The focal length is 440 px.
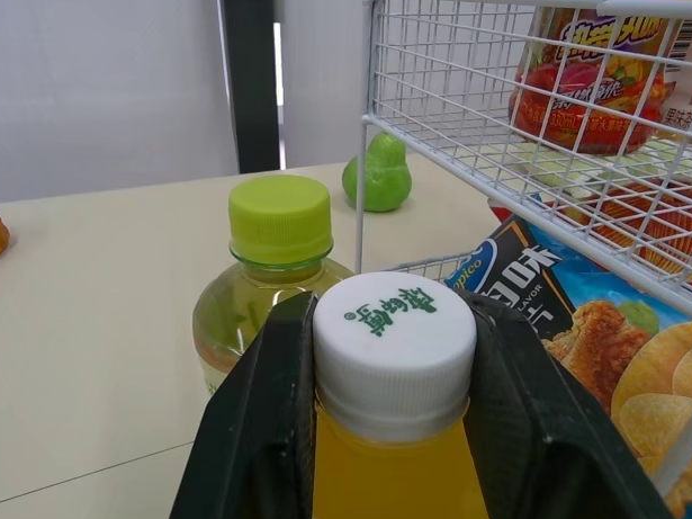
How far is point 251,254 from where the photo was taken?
0.127 metres

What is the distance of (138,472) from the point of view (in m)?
0.227

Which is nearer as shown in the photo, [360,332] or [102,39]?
[360,332]

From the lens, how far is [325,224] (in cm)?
13.0

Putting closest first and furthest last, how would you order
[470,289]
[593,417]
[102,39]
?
[593,417] → [470,289] → [102,39]

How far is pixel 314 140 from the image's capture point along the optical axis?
69.3cm

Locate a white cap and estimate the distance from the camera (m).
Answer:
(395, 341), 0.076 m

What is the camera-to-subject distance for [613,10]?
99mm

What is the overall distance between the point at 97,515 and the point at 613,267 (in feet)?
0.801

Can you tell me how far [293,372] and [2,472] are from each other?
0.250 meters

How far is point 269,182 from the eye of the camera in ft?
0.444

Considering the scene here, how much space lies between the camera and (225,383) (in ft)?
0.228

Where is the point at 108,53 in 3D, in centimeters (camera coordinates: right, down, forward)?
(-29.3, -25.4, 54.2)

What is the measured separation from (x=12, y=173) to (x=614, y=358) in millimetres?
667

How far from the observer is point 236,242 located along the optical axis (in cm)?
12.9

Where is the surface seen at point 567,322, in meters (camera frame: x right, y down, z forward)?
(0.089, 0.025, 0.176)

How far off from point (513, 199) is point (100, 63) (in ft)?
1.887

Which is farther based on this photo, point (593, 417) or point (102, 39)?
point (102, 39)
